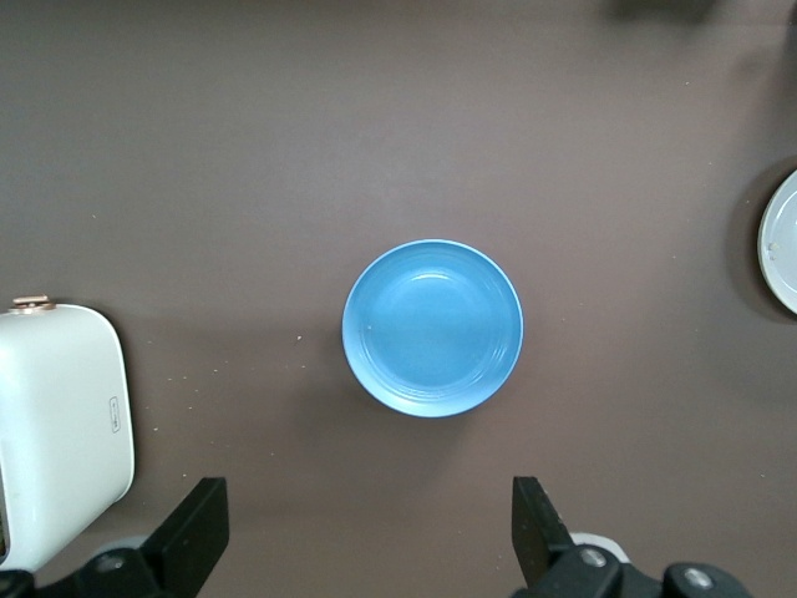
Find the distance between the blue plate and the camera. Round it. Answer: 55 cm
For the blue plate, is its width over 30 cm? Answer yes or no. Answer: No
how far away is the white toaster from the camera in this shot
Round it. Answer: 43 cm
